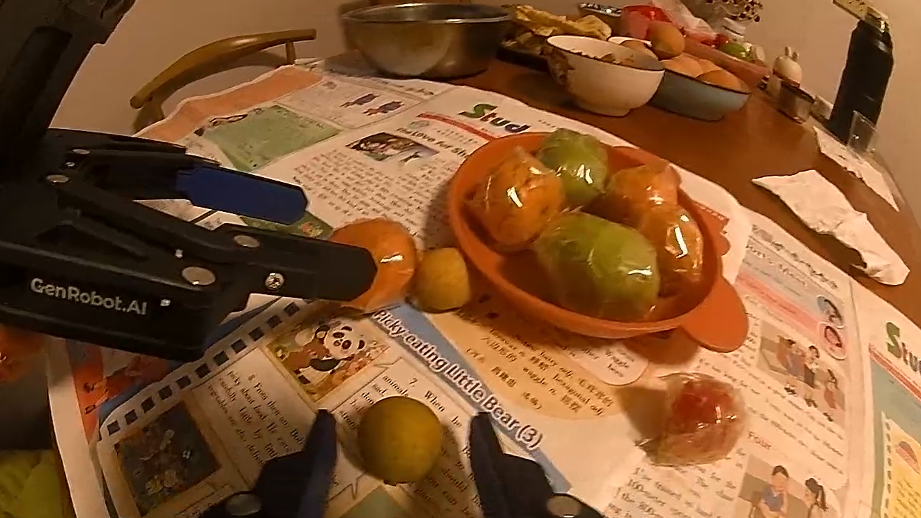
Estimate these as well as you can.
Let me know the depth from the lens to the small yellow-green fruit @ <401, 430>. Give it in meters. 0.12 meters.
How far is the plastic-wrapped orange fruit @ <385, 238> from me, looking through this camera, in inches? 6 inches.
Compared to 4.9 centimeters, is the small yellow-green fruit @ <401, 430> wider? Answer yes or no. No.
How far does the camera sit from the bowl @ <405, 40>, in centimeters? 34 centimeters.
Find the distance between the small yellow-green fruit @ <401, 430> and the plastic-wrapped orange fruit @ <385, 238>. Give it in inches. 3 inches.
